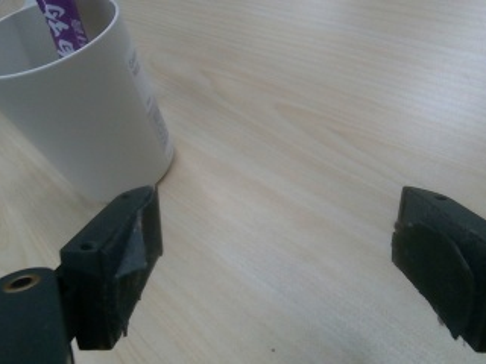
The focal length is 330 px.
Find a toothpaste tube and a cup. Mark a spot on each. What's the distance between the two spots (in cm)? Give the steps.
Toothpaste tube: pixel (63, 20), depth ≈ 15.7 cm
Cup: pixel (76, 99), depth ≈ 15.8 cm
Gap in the image plane ≈ 3.8 cm
Depth gap = 15.8 - 15.7 = 0.1 cm
Distance = √(gap in the image plane² + depth gap²) = √(3.8² + 0.1²) = 3.8 cm
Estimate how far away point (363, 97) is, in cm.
24.0
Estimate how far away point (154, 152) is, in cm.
20.5
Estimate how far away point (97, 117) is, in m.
0.170
